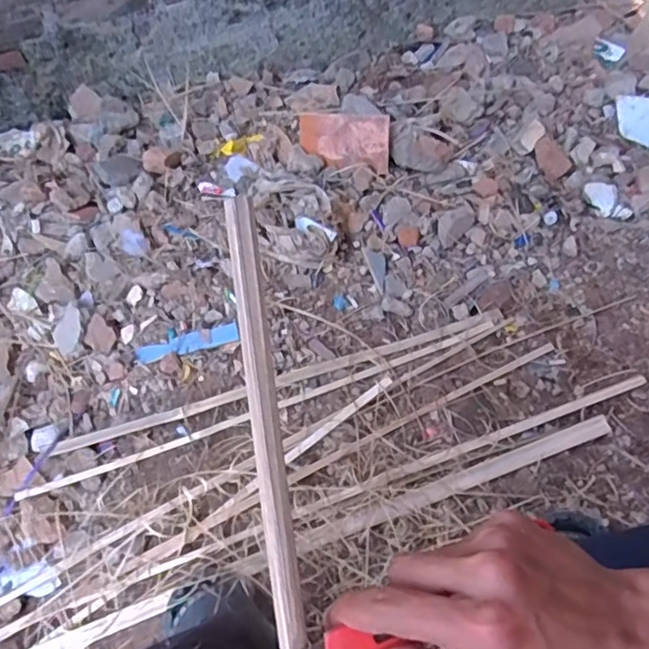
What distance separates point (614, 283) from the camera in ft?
3.717

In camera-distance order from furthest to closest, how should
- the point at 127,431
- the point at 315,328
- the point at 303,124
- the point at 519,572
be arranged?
1. the point at 303,124
2. the point at 315,328
3. the point at 127,431
4. the point at 519,572

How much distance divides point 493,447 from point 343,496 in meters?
0.249

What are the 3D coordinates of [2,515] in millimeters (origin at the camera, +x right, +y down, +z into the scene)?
(-515, 306, 937)

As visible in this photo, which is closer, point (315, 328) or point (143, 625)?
point (143, 625)

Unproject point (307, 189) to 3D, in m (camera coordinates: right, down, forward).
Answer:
(-0.035, -0.269, 1.173)

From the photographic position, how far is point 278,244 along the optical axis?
1140 mm

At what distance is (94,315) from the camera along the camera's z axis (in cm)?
111.2

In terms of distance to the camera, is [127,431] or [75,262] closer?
[127,431]

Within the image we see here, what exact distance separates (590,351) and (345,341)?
44.2 cm

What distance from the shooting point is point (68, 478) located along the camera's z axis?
0.956 metres

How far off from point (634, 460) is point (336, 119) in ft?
2.852

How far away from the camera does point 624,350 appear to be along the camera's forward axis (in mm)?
1058

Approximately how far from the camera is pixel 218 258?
117.9 cm

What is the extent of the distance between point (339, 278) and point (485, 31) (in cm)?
85.1

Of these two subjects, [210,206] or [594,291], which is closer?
[594,291]

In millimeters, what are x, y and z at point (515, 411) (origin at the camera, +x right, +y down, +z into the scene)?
(326, 148, 1003)

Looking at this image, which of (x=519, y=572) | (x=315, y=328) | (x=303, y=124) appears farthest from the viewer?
(x=303, y=124)

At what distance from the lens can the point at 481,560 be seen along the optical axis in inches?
10.83

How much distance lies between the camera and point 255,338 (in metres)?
0.294

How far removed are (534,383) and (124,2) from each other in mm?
1205

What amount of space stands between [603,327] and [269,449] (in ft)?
3.147

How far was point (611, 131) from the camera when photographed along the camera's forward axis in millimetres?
1349
